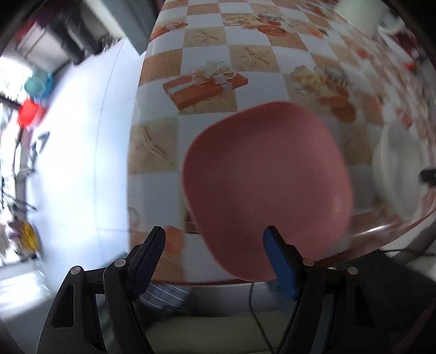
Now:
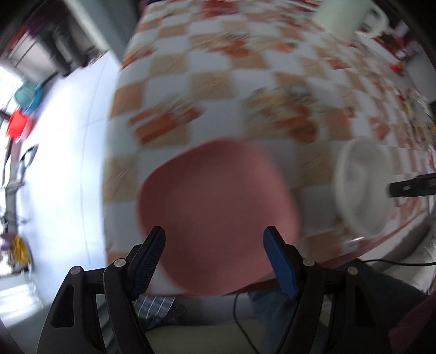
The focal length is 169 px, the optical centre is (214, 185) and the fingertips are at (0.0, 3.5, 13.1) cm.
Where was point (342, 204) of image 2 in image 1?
[385, 186]
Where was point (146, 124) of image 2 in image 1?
[185, 89]
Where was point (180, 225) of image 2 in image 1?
[228, 197]
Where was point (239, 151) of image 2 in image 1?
[296, 117]
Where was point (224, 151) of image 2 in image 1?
[280, 115]
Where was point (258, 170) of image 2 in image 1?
[316, 140]
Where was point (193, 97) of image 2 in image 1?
[234, 67]
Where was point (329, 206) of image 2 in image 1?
[369, 187]
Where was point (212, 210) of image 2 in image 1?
[265, 180]
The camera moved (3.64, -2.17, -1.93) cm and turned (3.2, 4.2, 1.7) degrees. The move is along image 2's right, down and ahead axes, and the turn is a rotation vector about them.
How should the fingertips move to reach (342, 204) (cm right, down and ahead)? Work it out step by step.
Same point in image 1: (385, 186)
Lens distortion: too large to triangulate
Depth ≈ 15.3 cm
Right of the camera ≈ 14.7 cm
Down from the camera ≈ 2.3 cm
Offset = (right, down, depth) - fingertips = (14.7, 2.3, 15.3) - (0.0, 3.5, 13.1) = (14.7, -1.2, 2.2) cm
Is that point where the fingertips would close? no
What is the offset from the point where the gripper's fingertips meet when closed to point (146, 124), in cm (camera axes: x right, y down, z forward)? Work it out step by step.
Same point in image 1: (185, 89)
Lens distortion: too large to triangulate
Depth ≈ 19.4 cm
Right of the camera ≈ -8.7 cm
Down from the camera ≈ -7.7 cm
Offset = (right, down, depth) - fingertips = (-8.7, -7.7, 19.4) - (0.0, 3.5, 13.1) = (-8.7, -11.2, 6.3) cm
Is that point where the fingertips would close? no
